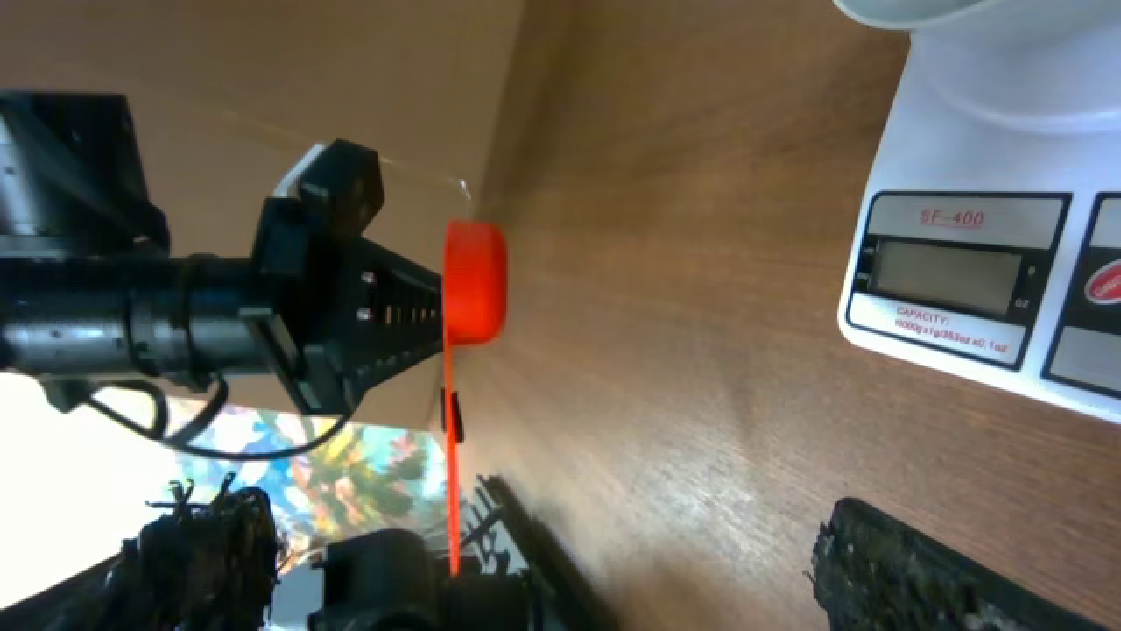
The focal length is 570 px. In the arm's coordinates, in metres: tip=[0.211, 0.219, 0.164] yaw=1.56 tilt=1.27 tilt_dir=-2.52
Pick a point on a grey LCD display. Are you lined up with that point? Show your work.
Grey LCD display: pixel (955, 277)
Going straight down, the gripper lands at: (1087, 555)
Error right in the image ~ 0.000 m
Error up in the image ~ 0.089 m
Image right, in the arm's axes = (cos(yaw), sin(yaw)) = (cos(1.56), sin(1.56)) = (0.011, 1.000)
Image up, in the arm's axes = (-sin(yaw), cos(yaw)) = (-1.000, 0.011)
Move = error right * image right + error up * image up = 0.000 * (0.011, 1.000) + 0.089 * (-1.000, 0.011) = (-0.089, 0.001) m
Goal = tip + move = (0.211, 0.219) + (-0.089, 0.001) = (0.122, 0.220) m
Length of the move = sqrt((-0.089)**2 + 0.001**2) = 0.089 m
Lined up (within 0.02 m)? 0.089 >= 0.02, so no
